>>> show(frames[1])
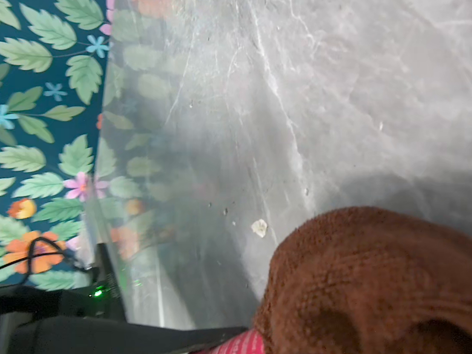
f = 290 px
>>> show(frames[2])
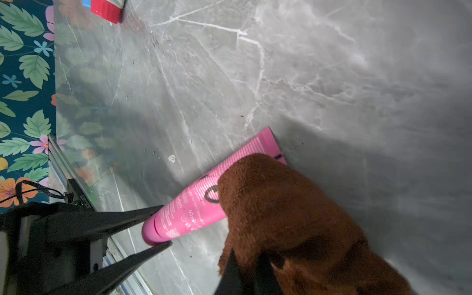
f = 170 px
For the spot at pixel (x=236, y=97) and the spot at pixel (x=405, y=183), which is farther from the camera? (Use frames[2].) spot at pixel (x=236, y=97)
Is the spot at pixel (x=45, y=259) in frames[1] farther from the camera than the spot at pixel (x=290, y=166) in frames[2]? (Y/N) Y
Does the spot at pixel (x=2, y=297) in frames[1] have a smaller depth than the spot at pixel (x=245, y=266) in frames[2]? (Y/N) N
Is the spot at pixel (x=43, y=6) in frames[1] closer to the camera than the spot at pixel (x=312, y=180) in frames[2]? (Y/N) N
